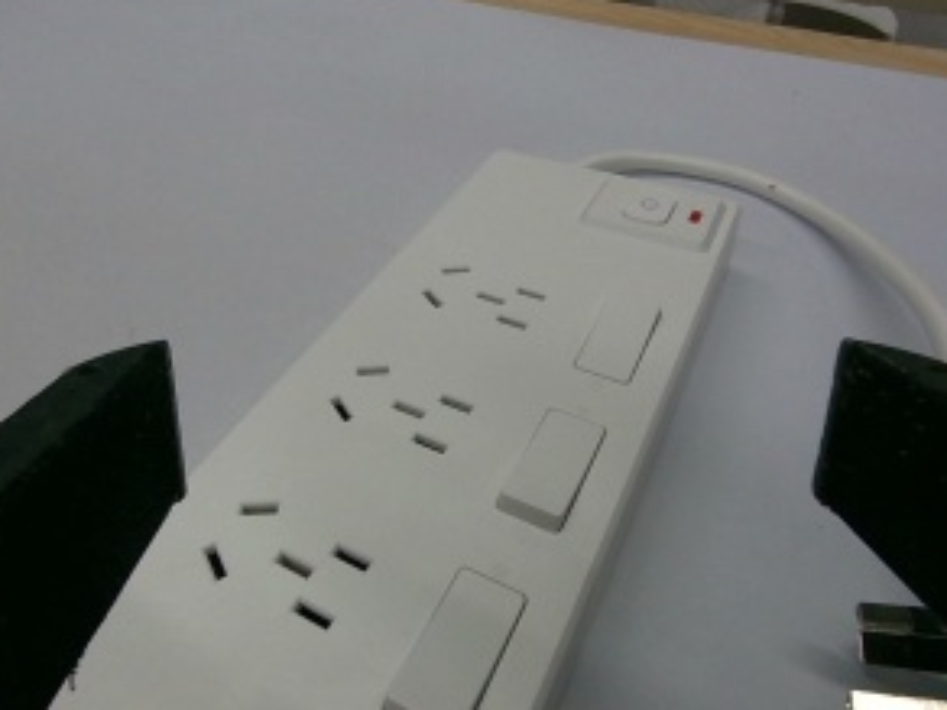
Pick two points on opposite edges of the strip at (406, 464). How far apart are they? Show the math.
True span ≈ 8.4 cm
Edge pixels: (277, 385), (593, 578)
Span in pixels = √((593 - 277)² + (578 - 385)²) = 370 px
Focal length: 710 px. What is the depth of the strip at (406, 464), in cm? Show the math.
Depth = focal length · true span / span in pixels = 710 · 8.4 / 370 = 16.1 cm
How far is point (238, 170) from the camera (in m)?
0.295
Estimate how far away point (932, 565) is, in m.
0.080
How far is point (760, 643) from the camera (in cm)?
14.4
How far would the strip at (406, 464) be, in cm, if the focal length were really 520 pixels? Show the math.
Depth = focal length · true span / span in pixels = 520 · 8.4 / 370 = 11.8 cm
